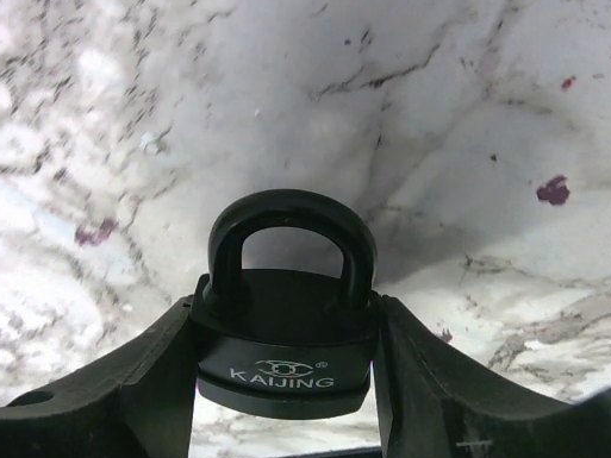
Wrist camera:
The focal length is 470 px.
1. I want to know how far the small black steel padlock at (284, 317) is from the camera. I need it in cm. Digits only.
12.7
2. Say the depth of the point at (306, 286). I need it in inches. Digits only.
5.4
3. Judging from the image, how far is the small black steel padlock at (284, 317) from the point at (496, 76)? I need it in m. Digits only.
0.078
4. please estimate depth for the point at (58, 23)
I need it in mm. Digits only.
106
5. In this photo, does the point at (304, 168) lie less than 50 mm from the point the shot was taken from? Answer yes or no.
No.
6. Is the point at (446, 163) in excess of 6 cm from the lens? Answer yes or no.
Yes.
